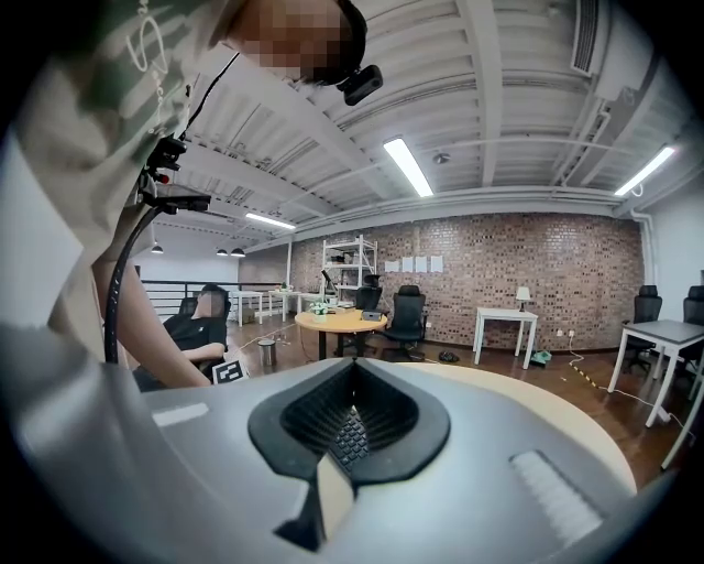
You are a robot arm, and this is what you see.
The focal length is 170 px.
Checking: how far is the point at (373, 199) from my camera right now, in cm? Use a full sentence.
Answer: The point at (373, 199) sits 341.3 cm from the camera.
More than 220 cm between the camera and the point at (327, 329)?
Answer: No
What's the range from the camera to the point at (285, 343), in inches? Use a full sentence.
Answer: The point at (285, 343) is at a depth of 102.0 in.
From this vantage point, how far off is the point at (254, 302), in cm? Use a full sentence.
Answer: The camera is separated from the point at (254, 302) by 429.9 cm.
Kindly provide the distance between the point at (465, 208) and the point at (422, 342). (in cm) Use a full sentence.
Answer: The straight-line distance between the point at (465, 208) and the point at (422, 342) is 248.9 cm.
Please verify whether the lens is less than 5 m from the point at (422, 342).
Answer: Yes
